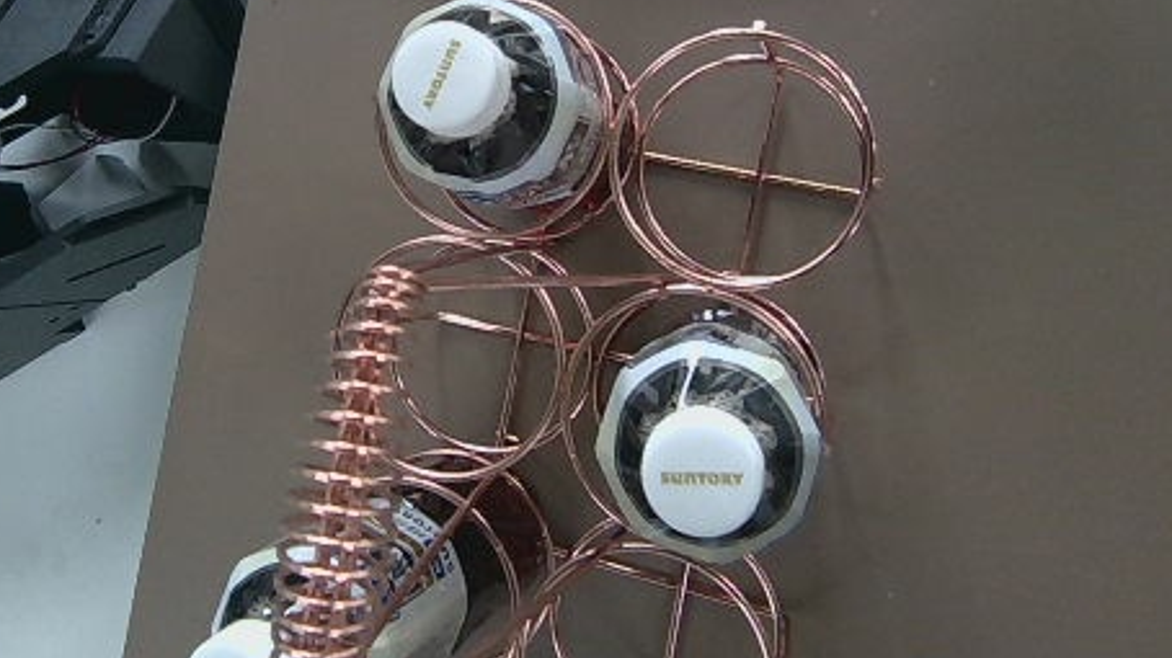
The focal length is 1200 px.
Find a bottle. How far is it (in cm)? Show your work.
Pixel: (708, 437)
Opposite edges: (662, 339), (757, 548)
Span in pixels = sqrt((757 - 662)**2 + (548 - 339)**2) = 230 px
Physical span ~ 6.3 cm
Distance = focal length * physical span / span in pixels = 1200 * 6.3 / 230 = 32.9 cm
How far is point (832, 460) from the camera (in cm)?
49.4
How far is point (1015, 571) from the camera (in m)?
0.471
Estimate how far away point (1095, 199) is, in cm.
47.0
